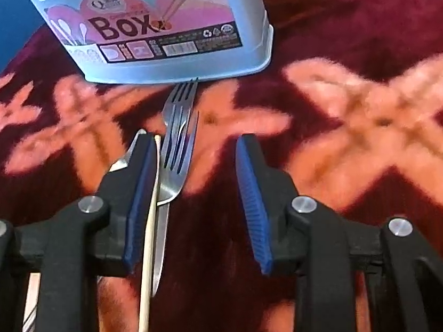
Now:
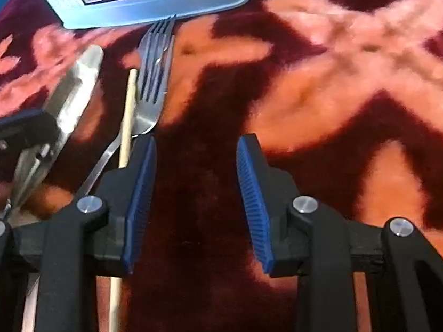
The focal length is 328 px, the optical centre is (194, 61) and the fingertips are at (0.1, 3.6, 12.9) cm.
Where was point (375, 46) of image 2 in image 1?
[388, 120]
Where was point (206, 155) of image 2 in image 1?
[226, 225]
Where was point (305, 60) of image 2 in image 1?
[322, 135]
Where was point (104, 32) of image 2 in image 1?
[127, 91]
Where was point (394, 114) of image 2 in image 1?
[402, 191]
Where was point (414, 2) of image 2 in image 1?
[428, 69]
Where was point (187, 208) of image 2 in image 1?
[209, 273]
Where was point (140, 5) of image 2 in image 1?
[163, 67]
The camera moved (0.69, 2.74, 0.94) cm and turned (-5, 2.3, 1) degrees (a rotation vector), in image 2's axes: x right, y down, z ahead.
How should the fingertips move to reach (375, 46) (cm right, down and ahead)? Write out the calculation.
Same point in image 1: (388, 120)
Lens distortion: too large to triangulate
Depth ≈ 17.0 cm
Right of the camera ≈ 10.5 cm
Down from the camera ≈ -0.9 cm
From the fingertips = (right, down, depth) - fingertips = (10.5, -0.9, 17.0) - (0.1, 3.6, 12.9) = (10.4, -4.5, 4.1) cm
Would the fingertips close on that exact spot? no
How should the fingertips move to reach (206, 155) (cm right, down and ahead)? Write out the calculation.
Same point in image 1: (226, 225)
Lens distortion: too large to triangulate
Depth ≈ 15.8 cm
Right of the camera ≈ 0.6 cm
Down from the camera ≈ 4.7 cm
From the fingertips = (right, down, depth) - fingertips = (0.6, 4.7, 15.8) - (0.1, 3.6, 12.9) = (0.5, 1.1, 2.9) cm
Would the fingertips close on that exact spot? no
